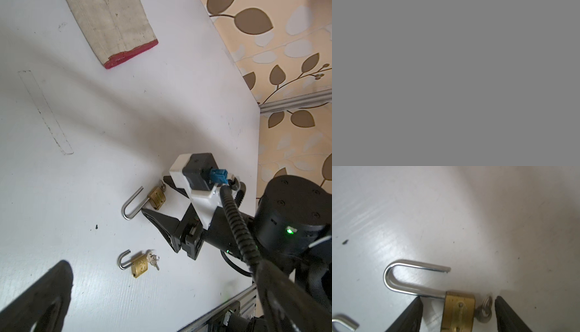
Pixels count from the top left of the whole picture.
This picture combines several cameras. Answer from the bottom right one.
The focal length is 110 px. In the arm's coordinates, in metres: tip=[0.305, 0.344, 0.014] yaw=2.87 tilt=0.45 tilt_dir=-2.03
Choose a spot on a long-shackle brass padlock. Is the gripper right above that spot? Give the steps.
Long-shackle brass padlock: at (458, 316)
Where the gripper would land: (458, 302)
Offset right in the picture ≈ 0.000 m
Offset up in the picture ≈ -0.007 m
Picture right, in the arm's axes = (cos(yaw), sin(yaw)) = (cos(2.87), sin(2.87)) = (-0.963, 0.268)
Picture up, in the arm's axes = (-sin(yaw), cos(yaw)) = (-0.268, -0.963)
Move = offset right · picture right + offset up · picture up = 0.000 · (-0.963, 0.268) + (-0.007) · (-0.268, -0.963) = (0.002, 0.007) m
Target = tip + move = (0.305, 0.344) + (0.002, 0.007) = (0.307, 0.351) m
Distance to move = √(0.002² + 0.007²) = 0.007 m
Lined up (within 0.02 m)? 0.007 < 0.02, so yes
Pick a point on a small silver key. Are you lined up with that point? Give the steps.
Small silver key: at (484, 311)
Where the gripper would land: (458, 302)
Offset right in the picture ≈ 0.024 m
Offset up in the picture ≈ -0.011 m
Picture right, in the arm's axes = (cos(yaw), sin(yaw)) = (cos(2.87), sin(2.87)) = (-0.963, 0.268)
Picture up, in the arm's axes = (-sin(yaw), cos(yaw)) = (-0.268, -0.963)
Move = offset right · picture right + offset up · picture up = 0.024 · (-0.963, 0.268) + (-0.011) · (-0.268, -0.963) = (-0.020, 0.017) m
Target = tip + move = (0.305, 0.344) + (-0.020, 0.017) = (0.285, 0.361) m
Distance to move = √((-0.020)² + 0.017²) = 0.026 m
Lined up (within 0.02 m)? 0.026 ≥ 0.02, so no
